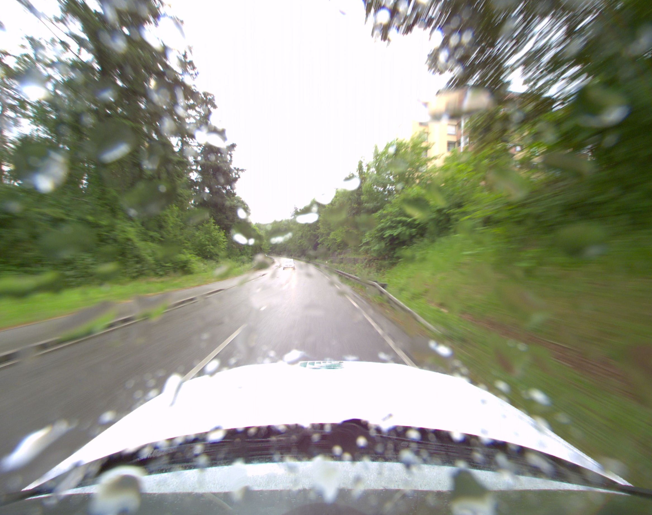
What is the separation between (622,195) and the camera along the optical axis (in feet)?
17.4

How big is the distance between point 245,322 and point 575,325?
6.51 meters

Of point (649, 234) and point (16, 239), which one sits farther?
point (16, 239)

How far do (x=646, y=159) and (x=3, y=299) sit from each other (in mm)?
16370

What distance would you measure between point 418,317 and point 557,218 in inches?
159

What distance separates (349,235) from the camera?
3422cm

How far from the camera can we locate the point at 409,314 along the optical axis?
251 inches

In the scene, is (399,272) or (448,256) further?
(399,272)

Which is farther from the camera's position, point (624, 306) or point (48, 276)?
point (48, 276)

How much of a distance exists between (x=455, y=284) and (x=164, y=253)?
1963cm

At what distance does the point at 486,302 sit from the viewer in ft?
21.4

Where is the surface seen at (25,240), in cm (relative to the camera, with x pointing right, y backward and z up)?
(-1386, -1205, 76)

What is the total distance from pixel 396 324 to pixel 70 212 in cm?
1892

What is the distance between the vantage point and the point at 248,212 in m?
57.8

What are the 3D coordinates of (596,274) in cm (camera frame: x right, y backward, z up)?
(496, -513, -31)

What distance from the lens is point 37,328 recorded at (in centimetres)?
565

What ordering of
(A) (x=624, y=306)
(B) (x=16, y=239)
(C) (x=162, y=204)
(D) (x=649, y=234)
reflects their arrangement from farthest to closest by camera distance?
1. (C) (x=162, y=204)
2. (B) (x=16, y=239)
3. (D) (x=649, y=234)
4. (A) (x=624, y=306)

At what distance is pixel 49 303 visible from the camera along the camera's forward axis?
7039 millimetres

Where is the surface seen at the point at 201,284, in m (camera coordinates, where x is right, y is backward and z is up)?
(-7.21, -15.39, -1.56)

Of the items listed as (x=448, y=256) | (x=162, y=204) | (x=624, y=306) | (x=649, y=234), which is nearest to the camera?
(x=624, y=306)

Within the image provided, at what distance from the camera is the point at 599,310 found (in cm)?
446

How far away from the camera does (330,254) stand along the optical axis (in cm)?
4706

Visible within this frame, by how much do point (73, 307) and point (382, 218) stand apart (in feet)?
53.2
